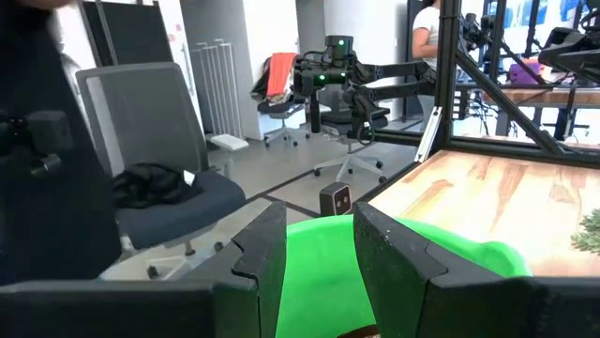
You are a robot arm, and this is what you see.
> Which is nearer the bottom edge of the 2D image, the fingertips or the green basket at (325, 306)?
The green basket at (325, 306).
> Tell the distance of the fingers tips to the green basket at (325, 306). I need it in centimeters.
14.3cm.
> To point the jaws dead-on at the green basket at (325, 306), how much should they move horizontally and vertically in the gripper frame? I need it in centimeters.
Right by 0.9cm and down by 11.9cm.
